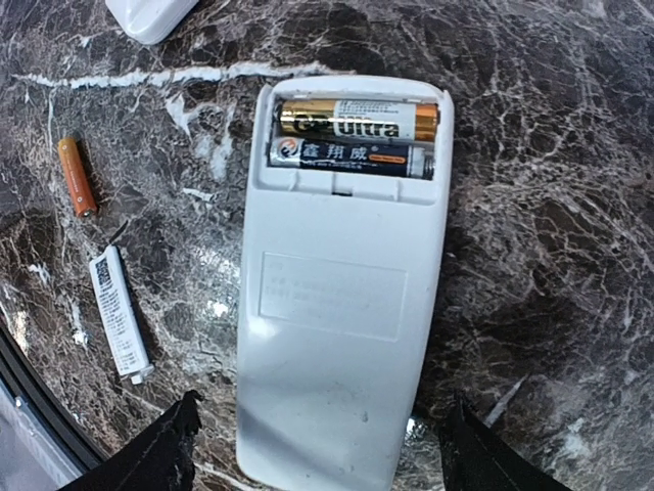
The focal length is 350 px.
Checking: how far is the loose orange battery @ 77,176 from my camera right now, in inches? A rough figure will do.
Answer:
5 inches
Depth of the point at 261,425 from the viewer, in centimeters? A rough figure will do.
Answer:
9 centimeters
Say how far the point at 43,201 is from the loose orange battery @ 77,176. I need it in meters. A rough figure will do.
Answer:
0.05 meters
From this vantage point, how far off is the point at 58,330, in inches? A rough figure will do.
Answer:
6 inches
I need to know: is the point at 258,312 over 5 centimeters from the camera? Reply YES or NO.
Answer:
YES
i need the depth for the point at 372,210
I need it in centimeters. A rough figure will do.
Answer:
8 centimeters
